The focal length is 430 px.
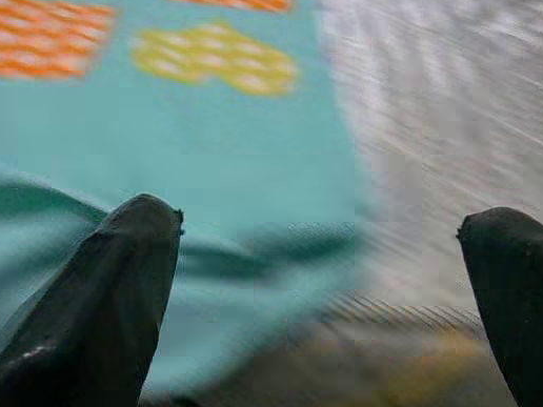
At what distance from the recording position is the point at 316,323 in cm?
18.9

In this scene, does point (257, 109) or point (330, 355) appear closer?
point (330, 355)

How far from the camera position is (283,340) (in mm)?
187

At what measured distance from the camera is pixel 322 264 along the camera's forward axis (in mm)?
191

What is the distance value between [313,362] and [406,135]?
0.177 m

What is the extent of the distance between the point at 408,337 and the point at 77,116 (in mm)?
222

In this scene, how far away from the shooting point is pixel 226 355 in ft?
0.576

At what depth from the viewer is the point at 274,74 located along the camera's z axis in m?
0.329

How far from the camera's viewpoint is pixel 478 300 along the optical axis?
0.094 meters

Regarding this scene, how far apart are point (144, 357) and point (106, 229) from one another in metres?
0.025

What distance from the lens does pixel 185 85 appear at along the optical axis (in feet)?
0.990

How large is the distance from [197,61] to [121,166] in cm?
13.1

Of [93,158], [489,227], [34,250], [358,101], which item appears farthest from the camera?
[358,101]

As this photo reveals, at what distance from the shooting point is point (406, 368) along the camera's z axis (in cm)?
19.7

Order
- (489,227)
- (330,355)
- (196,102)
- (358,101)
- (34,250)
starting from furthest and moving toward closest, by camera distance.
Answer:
(358,101) → (196,102) → (330,355) → (34,250) → (489,227)

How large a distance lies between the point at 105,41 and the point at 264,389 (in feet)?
0.912

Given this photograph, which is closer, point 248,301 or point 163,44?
point 248,301

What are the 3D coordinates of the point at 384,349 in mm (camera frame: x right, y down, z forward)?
(52, 67, 195)

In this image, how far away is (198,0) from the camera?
1.355 feet

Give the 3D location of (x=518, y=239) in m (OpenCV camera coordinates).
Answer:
(0.046, 0.007, 0.079)

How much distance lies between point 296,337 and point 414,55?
31.3 centimetres

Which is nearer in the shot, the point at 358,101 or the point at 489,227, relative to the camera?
the point at 489,227

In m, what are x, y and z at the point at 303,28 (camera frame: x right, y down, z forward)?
(0.030, -0.163, 0.399)
